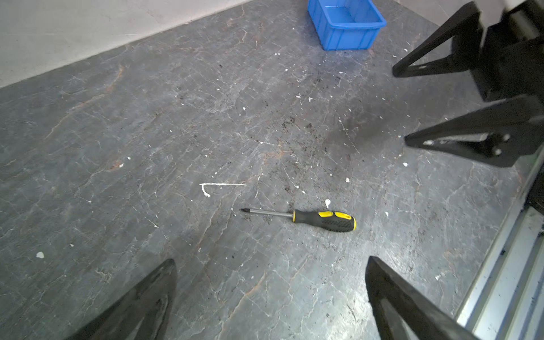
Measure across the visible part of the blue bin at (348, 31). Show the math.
Physical size ≈ 16.0 cm
Opposite edges: (314, 25), (385, 25)
Size in the image = 385 - 314 = 71 px
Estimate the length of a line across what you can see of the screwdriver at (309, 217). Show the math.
Physical size ≈ 16.3 cm
Opposite edges: (240, 209), (356, 224)
Size in the image = √((356 - 240)² + (224 - 209)²) = 117 px
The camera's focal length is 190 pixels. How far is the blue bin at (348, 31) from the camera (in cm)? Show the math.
Depth = focal length × physical size / size in the image = 190 × 16.0 / 71 = 42.8 cm
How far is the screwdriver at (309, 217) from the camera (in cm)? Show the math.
Depth = focal length × physical size / size in the image = 190 × 16.3 / 117 = 26.5 cm
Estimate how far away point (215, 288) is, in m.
0.237
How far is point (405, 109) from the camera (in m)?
0.391
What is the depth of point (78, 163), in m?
0.298
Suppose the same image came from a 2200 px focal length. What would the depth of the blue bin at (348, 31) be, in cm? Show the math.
Depth = focal length × physical size / size in the image = 2200 × 16.0 / 71 = 495.8 cm
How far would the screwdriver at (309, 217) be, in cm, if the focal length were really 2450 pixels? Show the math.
Depth = focal length × physical size / size in the image = 2450 × 16.3 / 117 = 341.3 cm
